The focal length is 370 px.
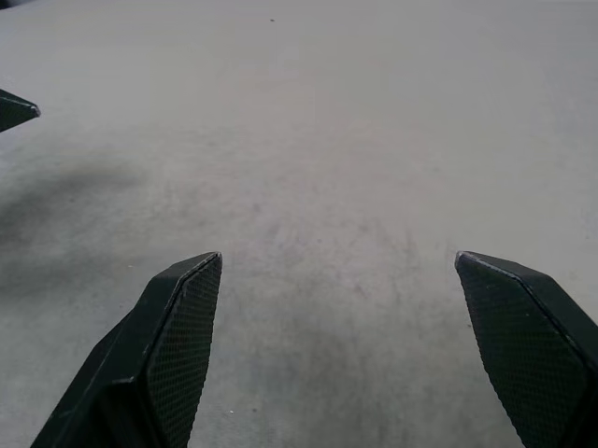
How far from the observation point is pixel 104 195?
9.76 inches

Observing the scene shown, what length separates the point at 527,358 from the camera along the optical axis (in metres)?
0.070

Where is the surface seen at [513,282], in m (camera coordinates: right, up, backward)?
(0.045, -0.012, -0.075)

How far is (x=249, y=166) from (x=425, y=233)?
127mm

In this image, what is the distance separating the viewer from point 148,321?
6.6cm

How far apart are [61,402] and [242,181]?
20.3 cm

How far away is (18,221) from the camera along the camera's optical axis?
9.15 inches

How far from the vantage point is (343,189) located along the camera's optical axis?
0.237 m

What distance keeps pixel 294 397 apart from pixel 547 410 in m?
0.102

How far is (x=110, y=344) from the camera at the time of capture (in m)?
0.063

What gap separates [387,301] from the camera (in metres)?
0.176

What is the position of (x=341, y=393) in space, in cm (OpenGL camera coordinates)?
(1.9, -6.8, -14.8)

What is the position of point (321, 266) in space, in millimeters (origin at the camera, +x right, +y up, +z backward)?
(14, -22, -195)

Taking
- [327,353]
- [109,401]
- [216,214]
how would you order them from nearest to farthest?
[109,401] < [327,353] < [216,214]

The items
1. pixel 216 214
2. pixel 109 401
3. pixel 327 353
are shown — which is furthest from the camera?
pixel 216 214

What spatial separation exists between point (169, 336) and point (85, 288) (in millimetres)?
155

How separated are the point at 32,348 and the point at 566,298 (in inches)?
8.15

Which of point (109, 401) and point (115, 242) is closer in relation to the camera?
point (109, 401)

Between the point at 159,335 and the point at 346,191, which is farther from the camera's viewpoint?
the point at 346,191

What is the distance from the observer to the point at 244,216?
22.8 centimetres

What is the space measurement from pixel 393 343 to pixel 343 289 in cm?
3.6

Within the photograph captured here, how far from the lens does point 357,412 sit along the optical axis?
14.2cm
